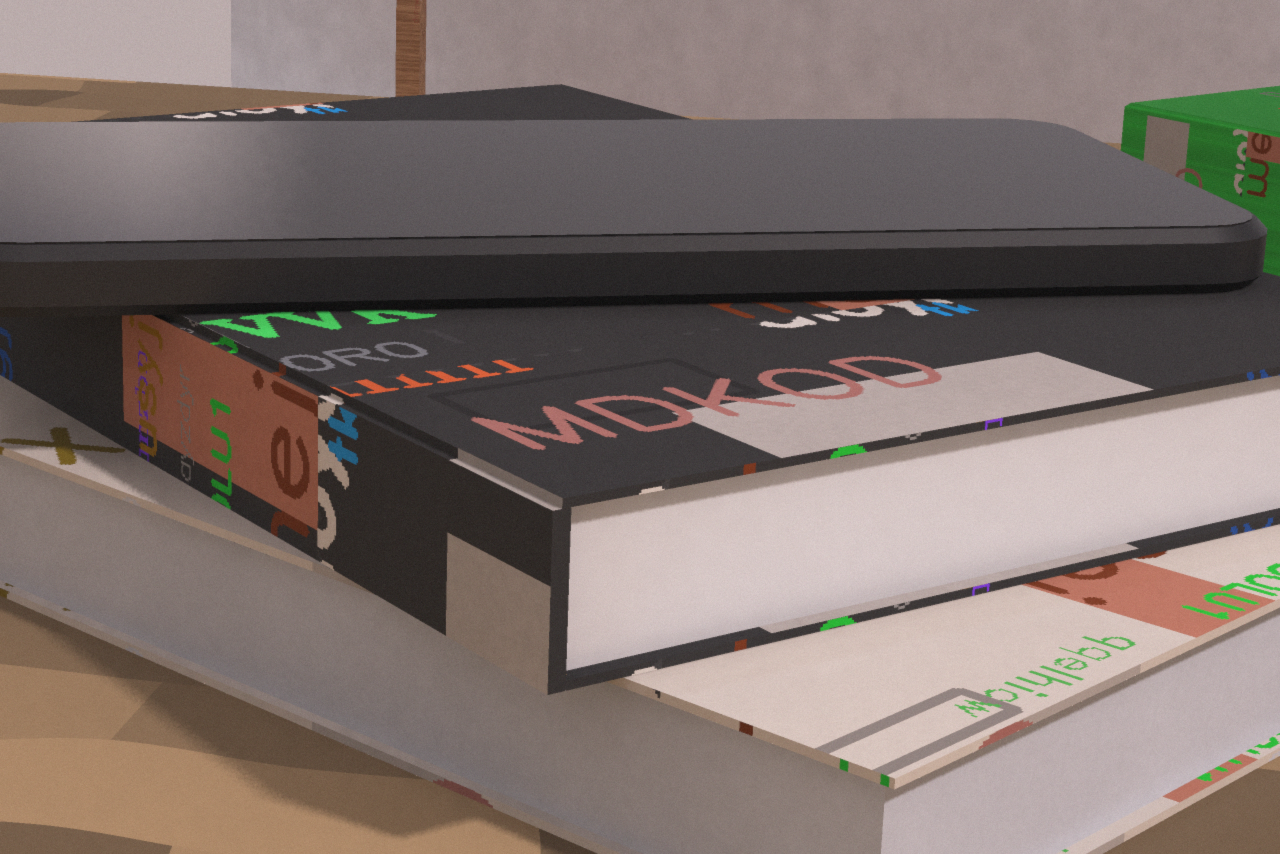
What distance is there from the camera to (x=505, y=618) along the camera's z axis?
0.803 feet

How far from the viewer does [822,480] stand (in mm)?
257

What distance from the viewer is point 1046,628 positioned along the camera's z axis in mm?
262

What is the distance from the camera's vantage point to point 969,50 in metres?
4.303

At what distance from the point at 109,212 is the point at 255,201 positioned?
18 millimetres

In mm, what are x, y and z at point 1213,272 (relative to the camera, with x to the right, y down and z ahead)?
(68, -18, 319)

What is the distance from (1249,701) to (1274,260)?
228mm

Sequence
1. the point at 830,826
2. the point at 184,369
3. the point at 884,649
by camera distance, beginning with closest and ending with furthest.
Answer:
the point at 830,826
the point at 884,649
the point at 184,369

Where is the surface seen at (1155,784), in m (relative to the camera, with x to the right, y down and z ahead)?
(0.051, 0.036, 0.266)

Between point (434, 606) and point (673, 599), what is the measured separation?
0.077 feet

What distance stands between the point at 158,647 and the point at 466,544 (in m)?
0.062

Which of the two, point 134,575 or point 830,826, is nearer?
point 830,826

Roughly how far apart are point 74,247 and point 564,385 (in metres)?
0.058

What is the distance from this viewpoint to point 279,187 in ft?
1.054

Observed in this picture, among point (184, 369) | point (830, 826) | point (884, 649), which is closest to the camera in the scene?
point (830, 826)

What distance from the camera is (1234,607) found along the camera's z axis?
10.63 inches

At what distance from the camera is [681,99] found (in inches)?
187.23

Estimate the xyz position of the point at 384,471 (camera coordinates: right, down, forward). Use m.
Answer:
(-0.025, 0.004, 0.259)

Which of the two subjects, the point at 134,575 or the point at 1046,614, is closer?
the point at 1046,614

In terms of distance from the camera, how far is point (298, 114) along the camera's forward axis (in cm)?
41.7

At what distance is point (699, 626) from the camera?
0.827 ft

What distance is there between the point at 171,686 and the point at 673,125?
12.3 centimetres
